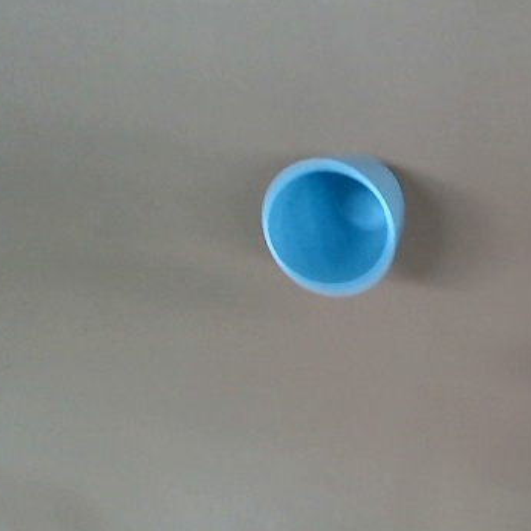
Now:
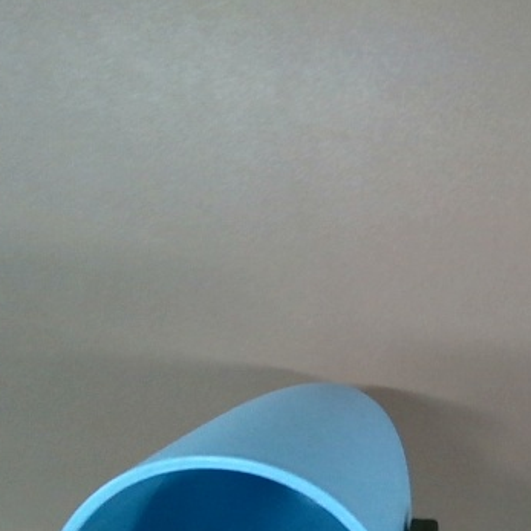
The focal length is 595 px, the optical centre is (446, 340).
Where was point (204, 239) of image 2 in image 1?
[272, 87]
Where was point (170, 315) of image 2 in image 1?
[257, 135]
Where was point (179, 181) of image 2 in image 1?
[255, 52]
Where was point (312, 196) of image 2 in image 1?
[332, 57]
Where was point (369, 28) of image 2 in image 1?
out of view
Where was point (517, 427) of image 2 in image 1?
[459, 194]
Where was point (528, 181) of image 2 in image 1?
[457, 41]
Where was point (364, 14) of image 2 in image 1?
out of view
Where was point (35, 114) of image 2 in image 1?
[170, 14]
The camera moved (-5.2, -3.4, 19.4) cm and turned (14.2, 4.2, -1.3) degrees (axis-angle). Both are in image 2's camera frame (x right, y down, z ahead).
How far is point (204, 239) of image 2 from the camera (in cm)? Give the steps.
In image 1: (272, 87)
Lens distortion: small
With the camera's turn undone = (272, 87) rotated by (-14.2, -4.2, 1.3) degrees = (242, 240)
Shift in x = 242 - 204 = 38 px
Pixels from centre = 242 - 446 = -204 px
Depth = (focal length * move right - pixels from centre * move ahead) / shift = (595 * (-5.2) - (-204) * 19.4) / 38 = (-3094 - (-3957.6)) / 38 = 863.6 / 38 = 22.7 cm
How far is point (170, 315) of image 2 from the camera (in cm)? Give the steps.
In image 1: (257, 135)
Lens distortion: small
With the camera's turn undone = (257, 135) rotated by (-14.2, -4.2, 1.3) degrees = (222, 282)
Shift in x = 222 - 170 = 52 px
Pixels from centre = 222 - 446 = -224 px
Depth = (focal length * move right - pixels from centre * move ahead) / shift = (595 * (-5.2) - (-224) * 19.4) / 52 = (-3094 - (-4345.6)) / 52 = 1251.6 / 52 = 24.1 cm
